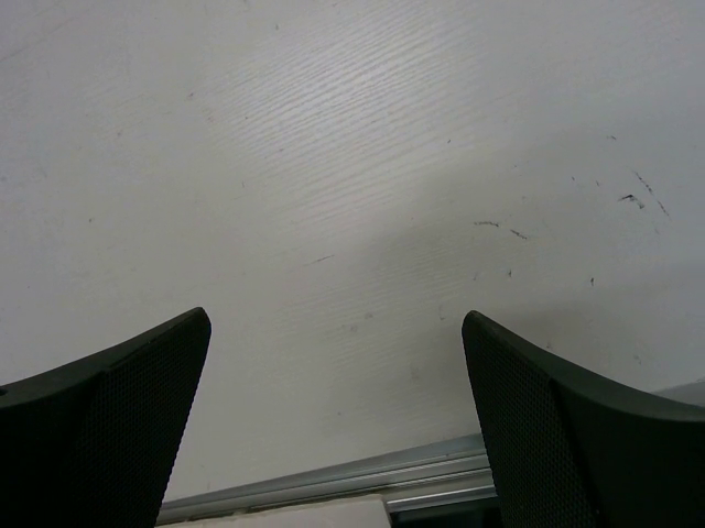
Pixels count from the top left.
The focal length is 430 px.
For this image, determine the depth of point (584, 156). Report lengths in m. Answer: 0.263 m
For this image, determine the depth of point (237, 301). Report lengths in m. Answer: 0.327 m
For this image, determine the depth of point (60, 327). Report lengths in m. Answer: 0.364 m
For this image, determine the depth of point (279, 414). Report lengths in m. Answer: 0.339 m
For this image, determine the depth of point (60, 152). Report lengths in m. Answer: 0.332 m
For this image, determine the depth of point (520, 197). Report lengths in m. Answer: 0.275 m
